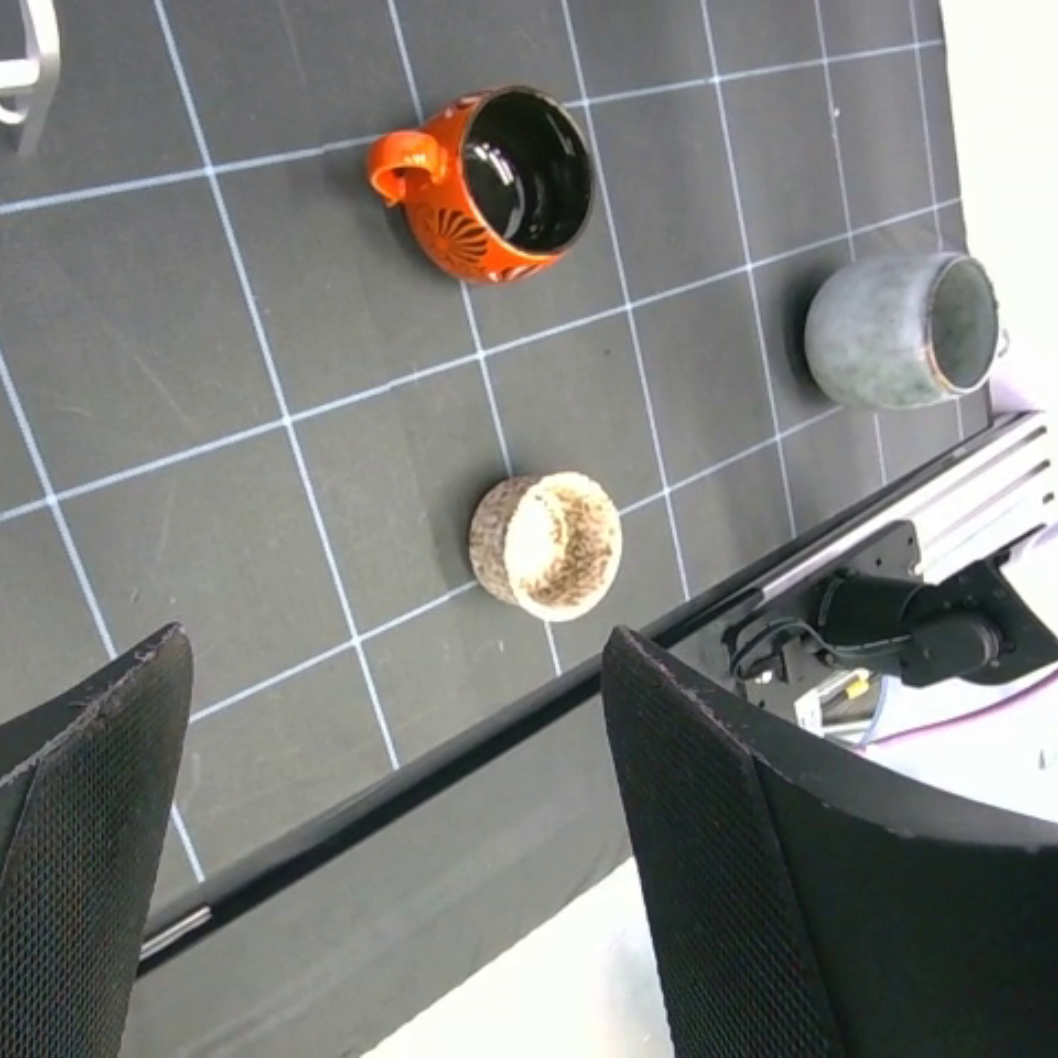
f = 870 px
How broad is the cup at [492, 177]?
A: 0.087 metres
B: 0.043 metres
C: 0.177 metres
A
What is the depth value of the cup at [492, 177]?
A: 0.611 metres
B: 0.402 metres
B
